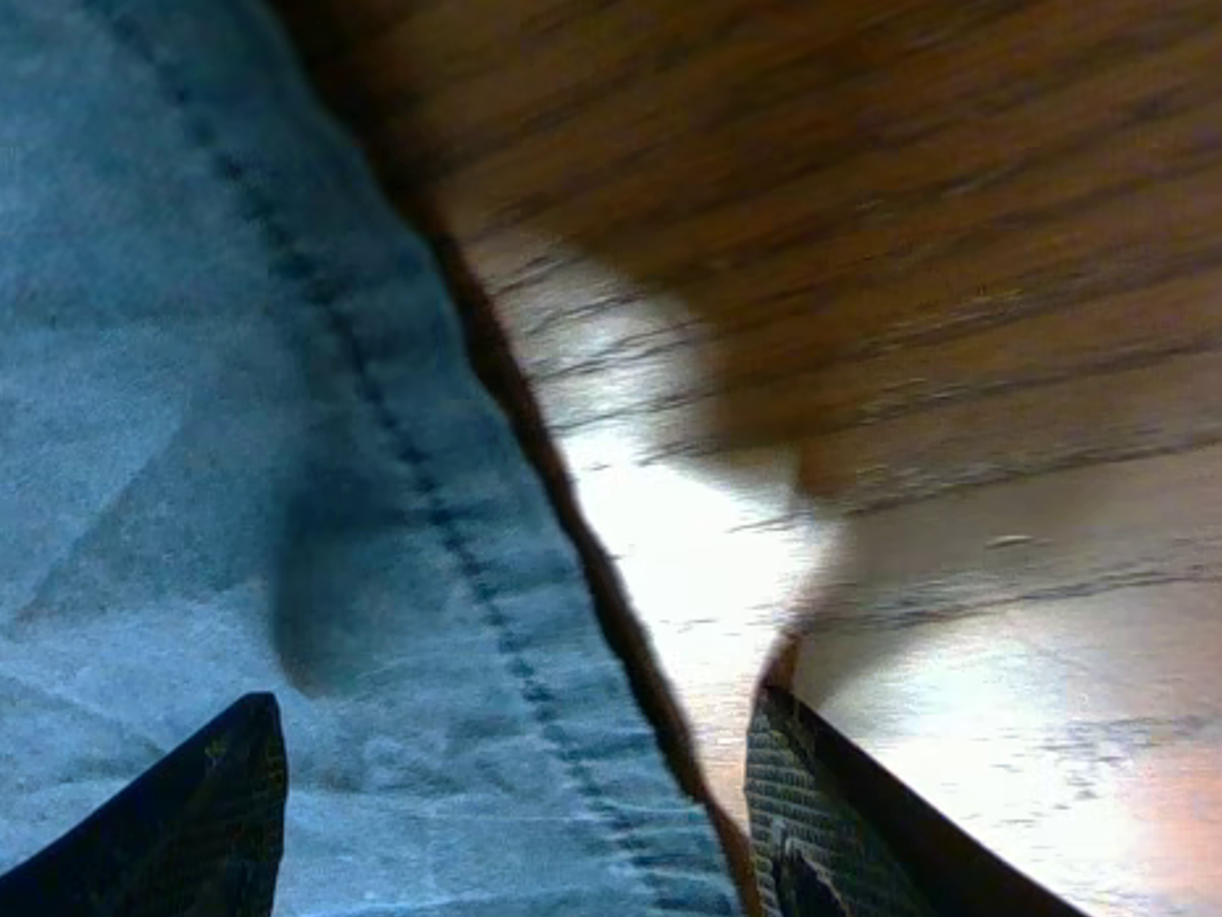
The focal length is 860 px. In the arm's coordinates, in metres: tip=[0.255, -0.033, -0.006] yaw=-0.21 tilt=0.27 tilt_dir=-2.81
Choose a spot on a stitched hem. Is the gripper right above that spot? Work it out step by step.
Stitched hem: at (474, 579)
Spot straight below the gripper: (532, 688)
Offset right in the picture: about -0.006 m
Offset up in the picture: about 0.016 m
Picture right, in the arm's axes = (cos(yaw), sin(yaw)) = (cos(-0.21), sin(-0.21)) = (0.978, -0.208)
Picture up, in the arm's axes = (-sin(yaw), cos(yaw)) = (0.208, 0.978)
Move = offset right * picture right + offset up * picture up = -0.006 * (0.978, -0.208) + 0.016 * (0.208, 0.978) = (-0.003, 0.017) m
Target = tip + move = (0.255, -0.033) + (-0.003, 0.017) = (0.252, -0.016) m
Length of the move = sqrt((-0.003)^2 + 0.017^2) = 0.017 m
Lined up (within 0.02 m)? 0.017 < 0.02, so yes
